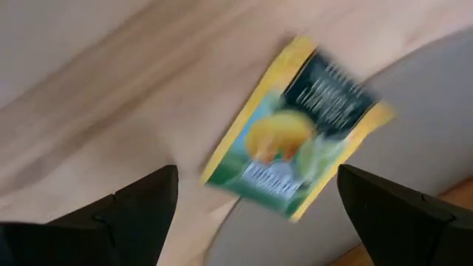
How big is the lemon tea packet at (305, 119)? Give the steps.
Actual size: about 7.1 cm
Endpoints: (241, 196), (345, 73)
Size in the image = sqrt((345 - 241)^2 + (196 - 73)^2) = 161 px
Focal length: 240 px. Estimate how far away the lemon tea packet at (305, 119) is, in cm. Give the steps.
Distance = focal length * actual size / size in the image = 240 * 7.1 / 161 = 10.6 cm
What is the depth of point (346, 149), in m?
0.12
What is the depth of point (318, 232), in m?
0.15
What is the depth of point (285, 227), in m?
0.14
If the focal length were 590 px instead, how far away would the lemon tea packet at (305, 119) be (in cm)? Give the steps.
Distance = focal length * actual size / size in the image = 590 * 7.1 / 161 = 26.0 cm
